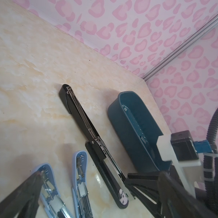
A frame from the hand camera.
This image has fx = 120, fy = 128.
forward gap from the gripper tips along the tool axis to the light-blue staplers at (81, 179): 8 centimetres
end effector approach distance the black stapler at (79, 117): 18 centimetres
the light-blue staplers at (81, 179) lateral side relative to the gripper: Left
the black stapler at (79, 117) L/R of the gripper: Left
